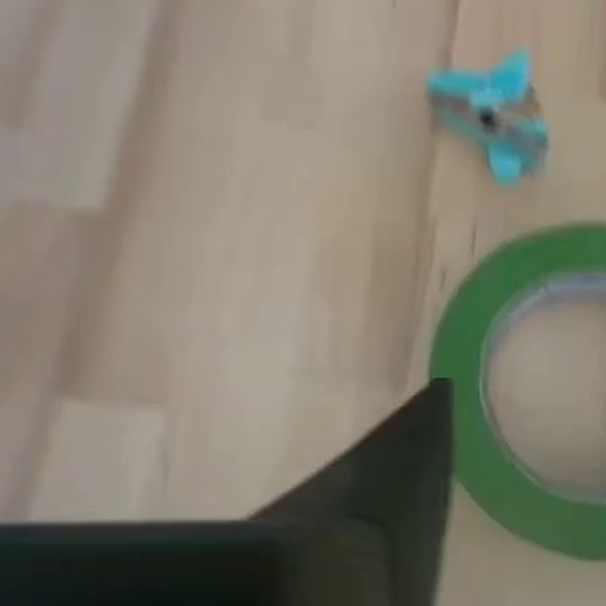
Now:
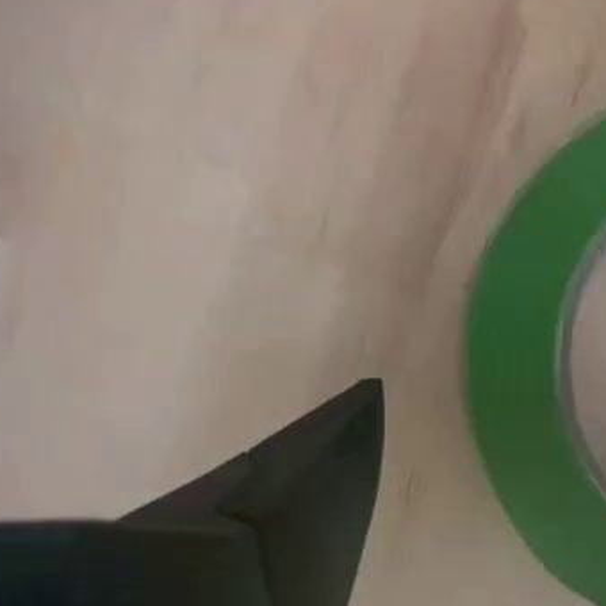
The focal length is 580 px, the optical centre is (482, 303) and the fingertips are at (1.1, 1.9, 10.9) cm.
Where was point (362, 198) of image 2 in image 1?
[358, 335]
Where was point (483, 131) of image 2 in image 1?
[422, 278]
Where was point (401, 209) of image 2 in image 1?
[382, 336]
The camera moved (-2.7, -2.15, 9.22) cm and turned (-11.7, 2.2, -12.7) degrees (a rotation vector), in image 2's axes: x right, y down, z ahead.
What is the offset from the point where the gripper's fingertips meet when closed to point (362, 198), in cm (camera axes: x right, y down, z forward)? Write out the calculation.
Match in image 1: (358, 335)
Lens distortion: small
With the camera's turn undone = (358, 335) rotated by (11.7, -2.2, 12.7) degrees = (342, 185)
Disparity in x = 342 − 362 = -20 px
Pixels from centre = 342 − 482 = -140 px
Depth = (focal length × move right − pixels from centre × move ahead) / disparity = (580 × (-2.7) − (-140) × 9.22) / (-20) = (-1566 − (-1290.8)) / (-20) = -275.2 / (-20) = 13.8 cm
Right of the camera = (x − centre x) × depth / focal length = (362 − 482) × 13.8 / 580 = -2.9 cm
Down from the camera = (y − centre y) × depth / focal length = (198 − 303) × 13.8 / 580 = -2.5 cm
Offset = (right, down, depth) − fingertips = (-2.9, -2.5, 13.8) − (1.1, 1.9, 10.9) = (-4.0, -4.4, 2.9) cm
If I closed now, would that point be between the fingertips? no
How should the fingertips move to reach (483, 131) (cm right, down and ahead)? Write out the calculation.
Match in image 1: (422, 278)
Lens distortion: small
With the camera's turn undone = (422, 278) rotated by (11.7, -2.2, 12.7) degrees = (418, 141)
Disparity in x = 418 − 483 = -65 px
Pixels from centre = 418 − 482 = -64 px
Depth = (focal length × move right − pixels from centre × move ahead) / disparity = (580 × (-2.7) − (-64) × 9.22) / (-65) = (-1566 − (-590.08)) / (-65) = -975.92 / (-65) = 15.0 cm
Right of the camera = (x − centre x) × depth / focal length = (483 − 482) × 15.0 / 580 = 0.0 cm
Down from the camera = (y − centre y) × depth / focal length = (131 − 303) × 15.0 / 580 = -4.4 cm
Offset = (right, down, depth) − fingertips = (0.0, -4.4, 15.0) − (1.1, 1.9, 10.9) = (-1.1, -6.3, 4.1) cm
If I closed now, would that point be between the fingertips? no
